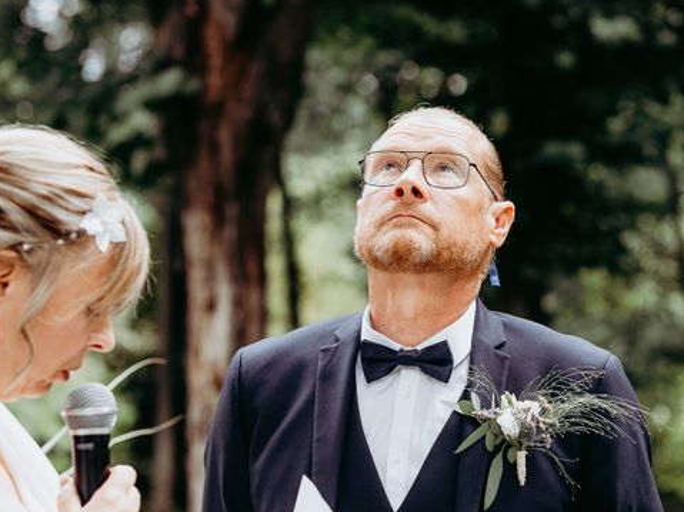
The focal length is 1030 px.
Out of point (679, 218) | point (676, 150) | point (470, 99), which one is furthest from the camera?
point (679, 218)

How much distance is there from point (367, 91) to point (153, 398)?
6.20m

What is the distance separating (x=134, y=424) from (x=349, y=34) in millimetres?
8655

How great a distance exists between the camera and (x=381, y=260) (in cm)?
245

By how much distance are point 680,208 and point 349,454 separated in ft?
37.6

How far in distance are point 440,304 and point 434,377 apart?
0.62 feet

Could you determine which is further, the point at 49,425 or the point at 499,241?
the point at 49,425

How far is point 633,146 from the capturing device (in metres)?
8.76

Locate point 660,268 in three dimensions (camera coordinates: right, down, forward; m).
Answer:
(4.93, 0.20, 15.88)

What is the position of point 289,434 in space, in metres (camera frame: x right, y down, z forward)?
(-0.13, 0.44, 2.52)

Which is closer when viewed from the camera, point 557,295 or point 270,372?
point 270,372

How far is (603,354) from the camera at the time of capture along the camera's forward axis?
8.08 ft

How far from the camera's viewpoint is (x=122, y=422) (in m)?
16.8

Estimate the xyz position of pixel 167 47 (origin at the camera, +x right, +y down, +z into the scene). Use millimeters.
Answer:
(-1107, -1324, 6557)

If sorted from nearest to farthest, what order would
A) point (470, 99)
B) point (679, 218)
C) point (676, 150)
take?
point (470, 99) → point (676, 150) → point (679, 218)

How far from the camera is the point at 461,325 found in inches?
100

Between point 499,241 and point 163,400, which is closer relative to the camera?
point 499,241

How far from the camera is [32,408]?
10.5 m

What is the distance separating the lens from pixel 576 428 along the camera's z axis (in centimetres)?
228

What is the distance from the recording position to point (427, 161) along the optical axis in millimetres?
2588

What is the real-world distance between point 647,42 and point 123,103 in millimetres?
4340

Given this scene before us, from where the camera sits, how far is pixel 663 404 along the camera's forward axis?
1203cm

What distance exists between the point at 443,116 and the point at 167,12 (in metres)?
4.30
